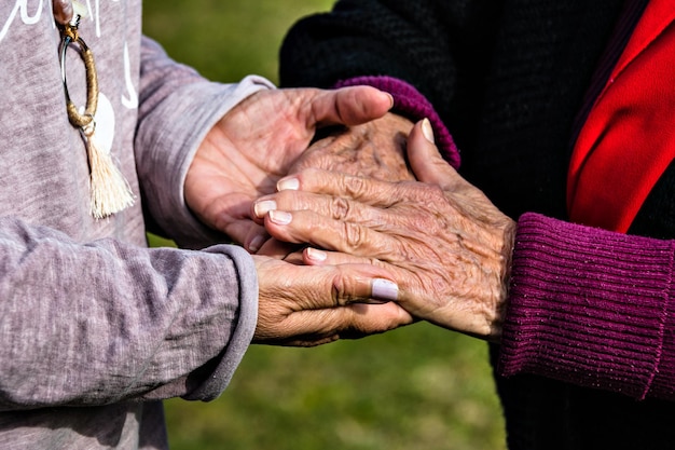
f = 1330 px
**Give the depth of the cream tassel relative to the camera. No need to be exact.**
95cm

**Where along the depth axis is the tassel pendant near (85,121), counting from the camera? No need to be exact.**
92cm

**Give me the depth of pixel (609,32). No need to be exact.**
103cm

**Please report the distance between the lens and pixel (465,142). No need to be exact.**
118cm

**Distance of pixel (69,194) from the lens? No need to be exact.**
90cm

